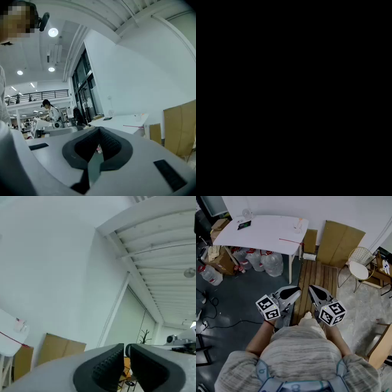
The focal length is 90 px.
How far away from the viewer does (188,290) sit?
4.954ft

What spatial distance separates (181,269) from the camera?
49.89 inches

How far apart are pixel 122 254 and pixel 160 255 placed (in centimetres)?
78.5

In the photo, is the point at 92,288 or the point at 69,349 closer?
the point at 69,349

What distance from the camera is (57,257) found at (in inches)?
43.55

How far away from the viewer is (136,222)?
3.939 ft

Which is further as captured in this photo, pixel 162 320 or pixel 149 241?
pixel 162 320

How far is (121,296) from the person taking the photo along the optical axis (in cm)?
178.3

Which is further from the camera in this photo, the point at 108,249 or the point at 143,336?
the point at 143,336

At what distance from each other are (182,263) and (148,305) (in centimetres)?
188.6

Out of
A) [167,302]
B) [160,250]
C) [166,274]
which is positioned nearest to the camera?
[160,250]

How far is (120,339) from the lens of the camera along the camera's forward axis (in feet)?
6.59

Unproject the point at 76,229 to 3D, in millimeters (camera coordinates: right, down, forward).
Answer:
(-371, -939, 1217)

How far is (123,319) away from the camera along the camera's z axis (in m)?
2.10

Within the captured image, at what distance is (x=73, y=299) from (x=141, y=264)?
1.66 metres

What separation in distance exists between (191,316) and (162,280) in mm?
2415

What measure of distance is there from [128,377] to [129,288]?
2.21m

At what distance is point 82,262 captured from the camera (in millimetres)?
1314

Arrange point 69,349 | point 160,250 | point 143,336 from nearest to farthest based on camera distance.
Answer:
point 69,349
point 160,250
point 143,336

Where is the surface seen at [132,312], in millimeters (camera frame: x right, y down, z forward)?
(966, 539, 2350)

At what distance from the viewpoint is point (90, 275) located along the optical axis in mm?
1398

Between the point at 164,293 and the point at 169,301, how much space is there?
1.653 feet

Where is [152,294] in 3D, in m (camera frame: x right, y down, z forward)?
(1.748, -0.023, 2.505)
